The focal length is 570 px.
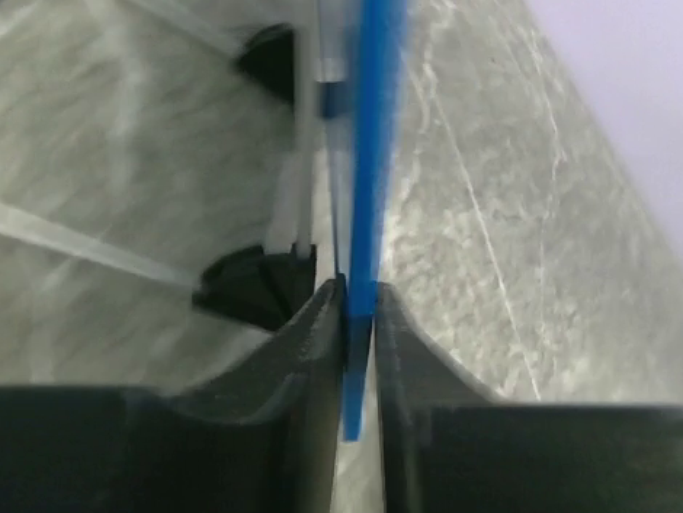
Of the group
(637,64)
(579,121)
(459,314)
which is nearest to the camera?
(459,314)

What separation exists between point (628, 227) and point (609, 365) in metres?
0.244

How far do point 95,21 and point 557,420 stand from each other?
0.283m

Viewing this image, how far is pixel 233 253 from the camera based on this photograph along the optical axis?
256 mm

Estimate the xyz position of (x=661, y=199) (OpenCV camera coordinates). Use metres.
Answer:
(0.442, -0.078, 0.749)

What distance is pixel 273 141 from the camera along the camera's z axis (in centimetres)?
30.4

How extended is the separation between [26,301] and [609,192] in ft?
2.013

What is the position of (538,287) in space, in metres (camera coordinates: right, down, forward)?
(0.152, 0.023, 0.430)

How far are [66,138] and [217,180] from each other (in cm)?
6.5

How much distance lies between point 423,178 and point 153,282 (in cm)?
21.4

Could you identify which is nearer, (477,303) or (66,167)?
(66,167)

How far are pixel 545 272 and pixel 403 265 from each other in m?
0.172

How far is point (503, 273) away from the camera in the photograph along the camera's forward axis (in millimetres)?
403

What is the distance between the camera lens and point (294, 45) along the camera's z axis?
30.4cm

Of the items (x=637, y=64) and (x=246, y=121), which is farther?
(x=637, y=64)

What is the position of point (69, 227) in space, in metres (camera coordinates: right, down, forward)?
(-0.099, -0.011, 0.214)

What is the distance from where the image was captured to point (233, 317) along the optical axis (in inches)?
9.38

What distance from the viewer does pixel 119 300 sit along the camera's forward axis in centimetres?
21.6

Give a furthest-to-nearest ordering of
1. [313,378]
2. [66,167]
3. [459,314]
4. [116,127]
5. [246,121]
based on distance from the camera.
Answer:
1. [459,314]
2. [246,121]
3. [116,127]
4. [66,167]
5. [313,378]

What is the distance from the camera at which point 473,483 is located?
0.031m

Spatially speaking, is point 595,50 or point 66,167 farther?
point 595,50

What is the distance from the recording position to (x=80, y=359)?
0.199 metres

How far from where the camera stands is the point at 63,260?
20.8 cm
